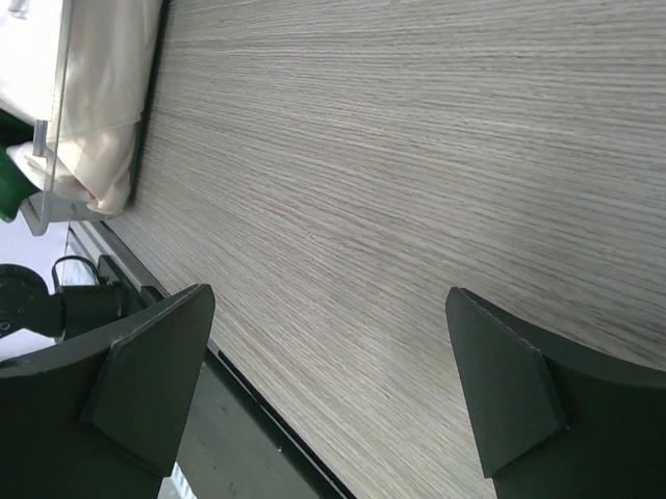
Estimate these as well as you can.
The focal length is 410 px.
Is the dark green cloth at (17, 187) right of the gripper or left of it?
=> Easy: left.
What is the remaining forward travel for the fingers to reach the dark green cloth at (17, 187)?
=> 9.6 inches.
